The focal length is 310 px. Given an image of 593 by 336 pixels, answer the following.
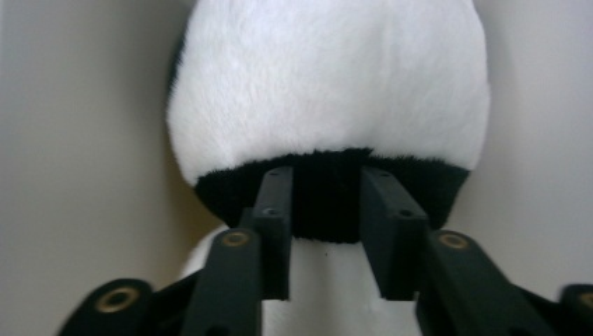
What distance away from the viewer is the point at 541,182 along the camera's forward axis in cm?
21.7

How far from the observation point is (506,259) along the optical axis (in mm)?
210

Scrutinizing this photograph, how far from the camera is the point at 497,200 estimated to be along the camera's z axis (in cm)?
21.5

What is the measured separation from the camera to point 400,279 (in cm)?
7.5

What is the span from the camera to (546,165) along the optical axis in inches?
8.57

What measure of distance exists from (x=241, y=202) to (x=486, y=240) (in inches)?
7.27

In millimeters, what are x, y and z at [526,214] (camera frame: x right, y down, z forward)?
(164, 33, 214)

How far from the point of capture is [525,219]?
0.702 ft

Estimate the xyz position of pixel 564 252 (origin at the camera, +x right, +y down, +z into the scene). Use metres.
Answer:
(0.188, 0.059, 0.211)

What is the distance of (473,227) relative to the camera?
0.696ft

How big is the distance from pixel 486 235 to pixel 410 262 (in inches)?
6.91

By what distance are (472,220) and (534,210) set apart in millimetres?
47

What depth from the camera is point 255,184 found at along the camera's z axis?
0.367 feet

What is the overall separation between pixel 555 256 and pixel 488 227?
0.164ft
